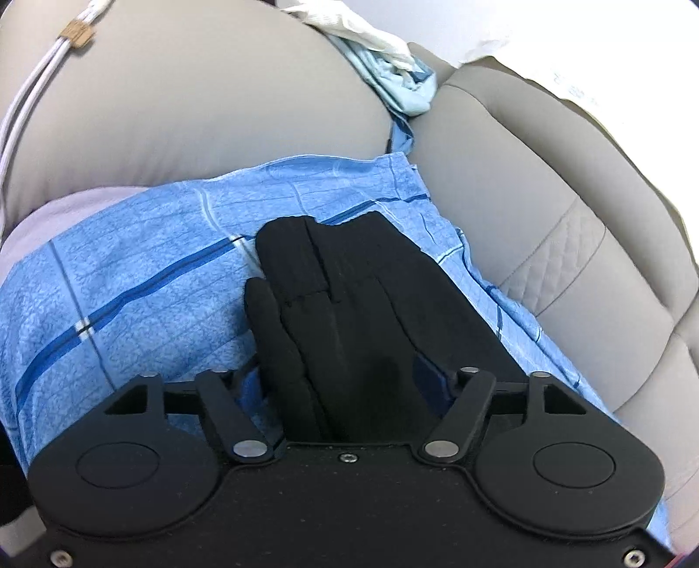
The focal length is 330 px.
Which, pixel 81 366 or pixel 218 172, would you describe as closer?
pixel 81 366

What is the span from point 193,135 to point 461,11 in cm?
95.7

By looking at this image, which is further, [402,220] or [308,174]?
[402,220]

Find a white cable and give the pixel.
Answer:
(31,92)

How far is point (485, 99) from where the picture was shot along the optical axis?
0.514 m

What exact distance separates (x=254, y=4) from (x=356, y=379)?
0.418m

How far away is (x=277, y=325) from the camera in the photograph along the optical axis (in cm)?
14.6

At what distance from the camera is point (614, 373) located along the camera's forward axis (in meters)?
0.425

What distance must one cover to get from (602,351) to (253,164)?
0.596 metres

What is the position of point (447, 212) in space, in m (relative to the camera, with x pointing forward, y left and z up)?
(0.510, -0.159, 0.102)

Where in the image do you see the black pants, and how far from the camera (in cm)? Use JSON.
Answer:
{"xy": [345, 306], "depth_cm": 17.0}

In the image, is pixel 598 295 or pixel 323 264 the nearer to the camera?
pixel 323 264

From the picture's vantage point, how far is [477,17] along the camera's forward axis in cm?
68.3

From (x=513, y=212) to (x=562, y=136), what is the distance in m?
0.189

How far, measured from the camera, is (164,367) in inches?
4.96

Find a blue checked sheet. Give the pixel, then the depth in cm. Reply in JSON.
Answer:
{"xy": [131, 280], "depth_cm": 14.2}

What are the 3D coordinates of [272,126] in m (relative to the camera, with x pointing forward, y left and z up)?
(0.292, 0.076, 0.146)

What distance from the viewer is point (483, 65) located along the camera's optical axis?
50.5 cm

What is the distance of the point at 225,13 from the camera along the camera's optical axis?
9.09 inches

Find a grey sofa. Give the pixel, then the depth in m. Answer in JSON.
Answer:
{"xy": [524, 210], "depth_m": 0.468}

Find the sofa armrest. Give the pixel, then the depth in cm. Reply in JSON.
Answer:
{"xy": [197, 109], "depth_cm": 21.8}

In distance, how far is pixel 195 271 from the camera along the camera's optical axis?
0.169m
